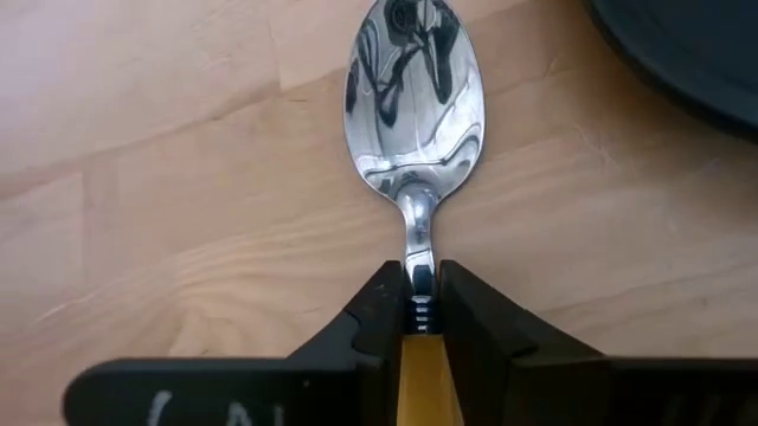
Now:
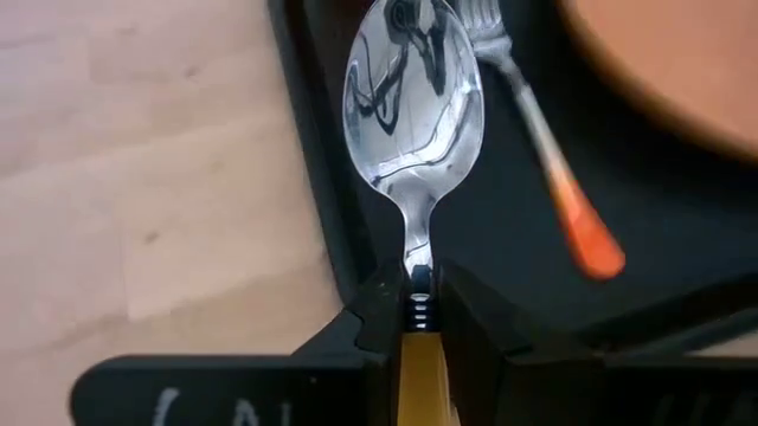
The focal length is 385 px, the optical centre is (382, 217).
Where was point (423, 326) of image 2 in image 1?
moved
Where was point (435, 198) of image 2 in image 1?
moved
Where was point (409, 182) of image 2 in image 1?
moved
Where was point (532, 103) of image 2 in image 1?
out of view
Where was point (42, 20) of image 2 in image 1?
out of view
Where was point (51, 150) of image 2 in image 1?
out of view
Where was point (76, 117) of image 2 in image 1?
out of view
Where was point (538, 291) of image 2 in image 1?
out of view
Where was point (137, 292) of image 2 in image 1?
[297, 72]
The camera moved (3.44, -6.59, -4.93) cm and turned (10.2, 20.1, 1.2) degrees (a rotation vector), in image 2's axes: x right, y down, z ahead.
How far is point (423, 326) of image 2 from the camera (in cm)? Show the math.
Same point in image 1: it moved, so can't triangulate
Depth ≈ 10.0 cm
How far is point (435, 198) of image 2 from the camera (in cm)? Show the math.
Same point in image 1: it moved, so can't triangulate
Depth ≈ 11.9 cm
